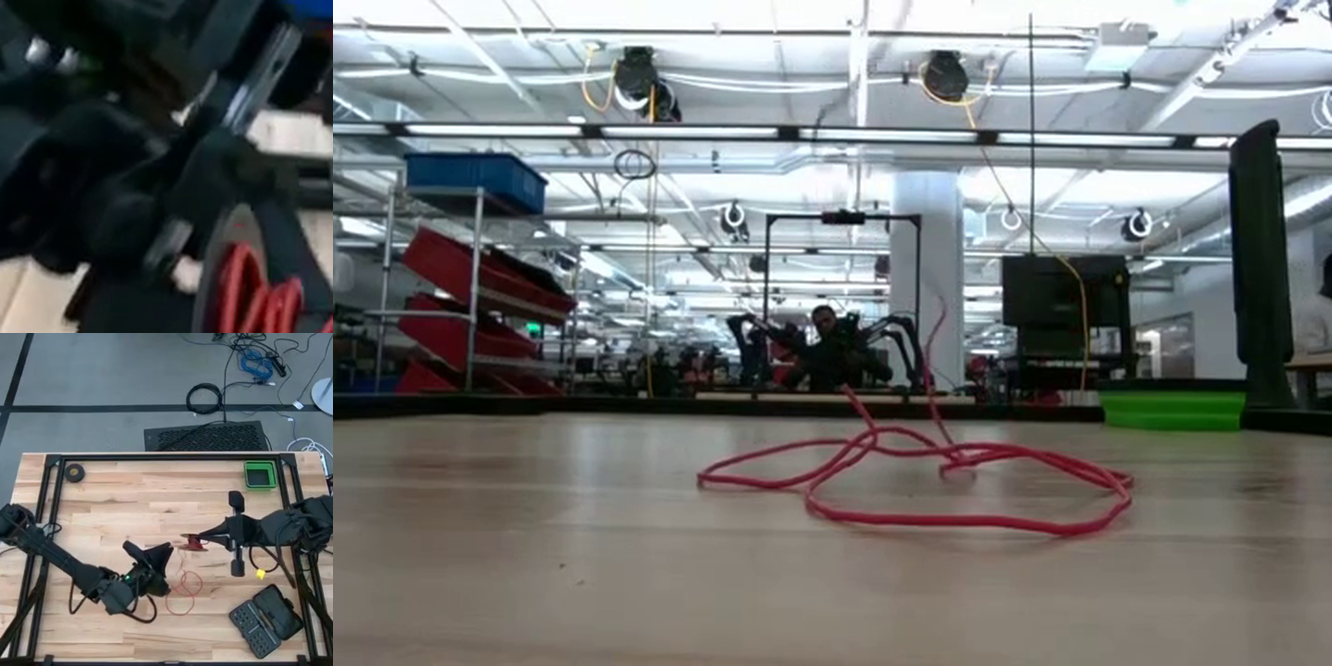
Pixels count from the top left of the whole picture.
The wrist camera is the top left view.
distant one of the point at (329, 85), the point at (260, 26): point at (329, 85)
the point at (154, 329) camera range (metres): 0.234
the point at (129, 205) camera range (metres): 0.239
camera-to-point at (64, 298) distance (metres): 0.615
